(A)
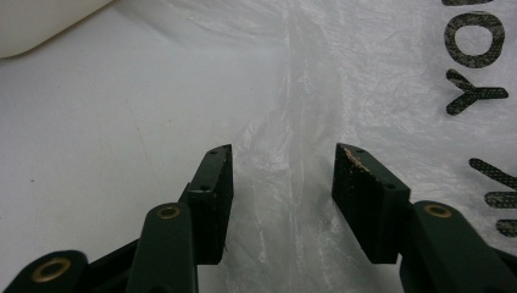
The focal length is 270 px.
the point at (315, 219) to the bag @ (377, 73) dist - 9.5 cm
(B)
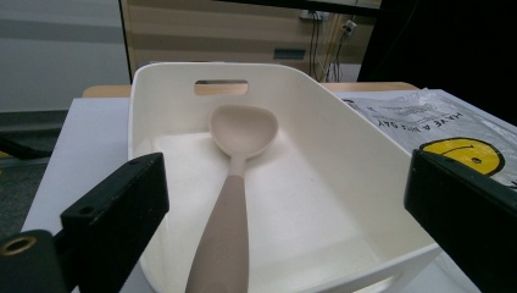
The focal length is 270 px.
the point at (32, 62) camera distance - 116.3 cm
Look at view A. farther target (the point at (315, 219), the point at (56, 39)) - the point at (56, 39)
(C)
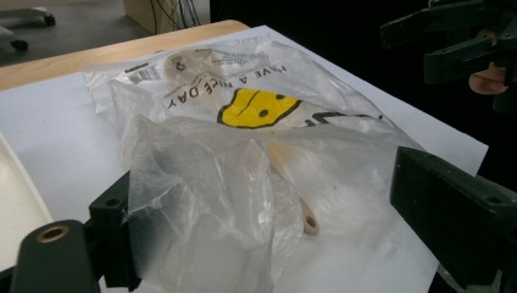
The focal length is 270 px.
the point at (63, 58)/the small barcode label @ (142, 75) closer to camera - the small barcode label @ (142, 75)
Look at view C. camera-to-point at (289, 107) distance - 29.3 cm
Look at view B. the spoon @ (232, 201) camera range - 15.2 cm
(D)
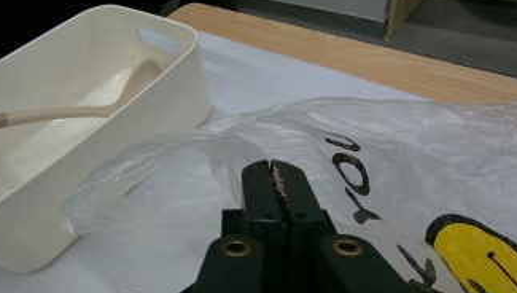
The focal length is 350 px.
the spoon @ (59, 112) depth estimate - 35.9 cm
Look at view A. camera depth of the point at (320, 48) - 15.4 cm
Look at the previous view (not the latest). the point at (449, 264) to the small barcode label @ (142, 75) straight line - 35.6 cm
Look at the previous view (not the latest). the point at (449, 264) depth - 7.2 cm
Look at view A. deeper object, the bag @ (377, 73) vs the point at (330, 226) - the bag @ (377, 73)
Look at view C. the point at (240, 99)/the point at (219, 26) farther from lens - the point at (219, 26)
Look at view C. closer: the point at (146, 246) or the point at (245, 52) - the point at (146, 246)
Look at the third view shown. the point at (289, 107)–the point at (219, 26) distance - 43.5 cm
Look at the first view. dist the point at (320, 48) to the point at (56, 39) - 16.8 cm
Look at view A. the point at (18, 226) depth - 11.5 cm
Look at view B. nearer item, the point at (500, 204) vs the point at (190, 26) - the point at (500, 204)
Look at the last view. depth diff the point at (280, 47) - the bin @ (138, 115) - 20.6 cm
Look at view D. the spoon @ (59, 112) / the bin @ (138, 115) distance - 12.9 cm
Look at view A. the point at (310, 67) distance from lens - 14.8 cm
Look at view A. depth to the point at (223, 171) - 8.3 cm
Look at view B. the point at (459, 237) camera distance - 7.5 cm
